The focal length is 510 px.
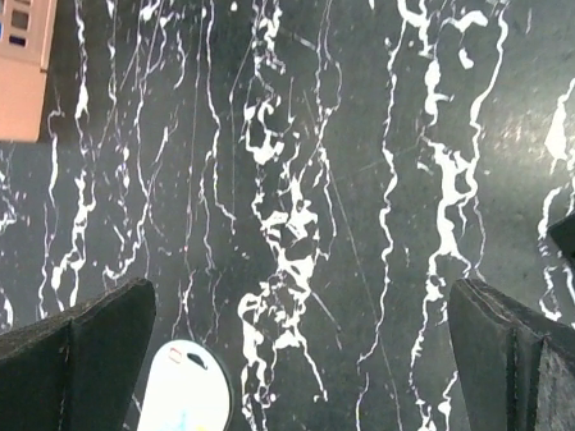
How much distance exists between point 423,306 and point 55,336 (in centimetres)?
23.1

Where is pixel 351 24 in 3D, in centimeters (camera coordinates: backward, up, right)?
(-30.6, 11.6, 3.9)

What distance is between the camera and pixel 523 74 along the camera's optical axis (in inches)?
10.06

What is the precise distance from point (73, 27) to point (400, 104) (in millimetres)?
301

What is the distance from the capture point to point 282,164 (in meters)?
0.338

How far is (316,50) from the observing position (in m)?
0.320

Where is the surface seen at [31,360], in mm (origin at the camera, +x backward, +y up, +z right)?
(-88, -25, -43)

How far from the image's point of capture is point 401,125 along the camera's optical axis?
292 mm

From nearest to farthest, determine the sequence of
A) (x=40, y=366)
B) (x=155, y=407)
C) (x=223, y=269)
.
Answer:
1. (x=40, y=366)
2. (x=223, y=269)
3. (x=155, y=407)

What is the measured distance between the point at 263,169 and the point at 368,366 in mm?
147

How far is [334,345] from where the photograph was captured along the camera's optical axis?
1.062 ft

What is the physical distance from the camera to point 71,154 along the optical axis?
0.452 meters

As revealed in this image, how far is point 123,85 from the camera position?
1.354 feet

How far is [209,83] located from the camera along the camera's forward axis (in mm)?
366

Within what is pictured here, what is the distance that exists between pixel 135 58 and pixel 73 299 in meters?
0.219

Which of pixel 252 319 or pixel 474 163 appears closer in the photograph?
pixel 474 163

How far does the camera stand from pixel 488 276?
270 mm

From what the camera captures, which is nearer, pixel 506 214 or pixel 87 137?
pixel 506 214

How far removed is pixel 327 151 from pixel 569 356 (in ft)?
0.813

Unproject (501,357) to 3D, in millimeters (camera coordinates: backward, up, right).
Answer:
(-104, -31, 46)

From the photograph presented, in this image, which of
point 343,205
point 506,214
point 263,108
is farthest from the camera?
point 263,108

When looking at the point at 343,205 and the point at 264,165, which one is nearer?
the point at 343,205

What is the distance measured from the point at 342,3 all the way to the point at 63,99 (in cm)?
27.1
